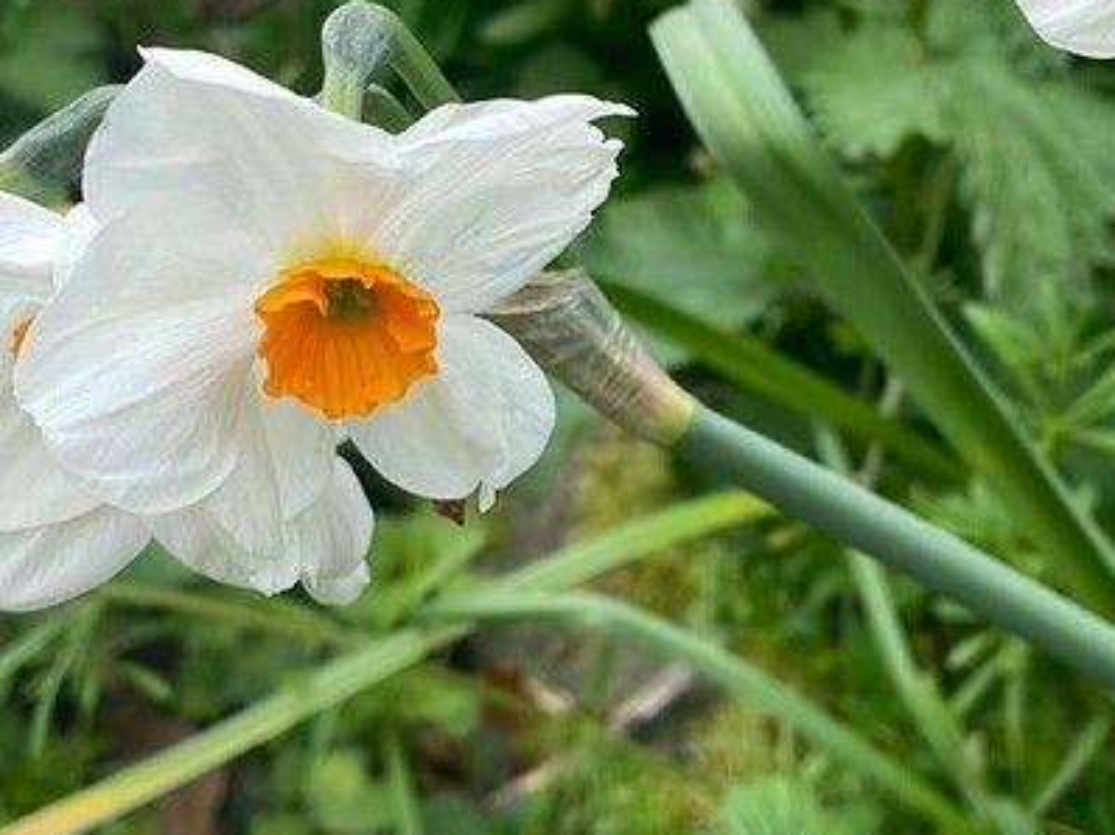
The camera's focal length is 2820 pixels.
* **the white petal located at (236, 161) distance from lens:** 7.8 inches
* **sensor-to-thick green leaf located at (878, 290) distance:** 10.7 inches
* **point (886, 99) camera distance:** 14.5 inches
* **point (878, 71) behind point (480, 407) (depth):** 6.4 inches
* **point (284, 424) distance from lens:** 8.3 inches
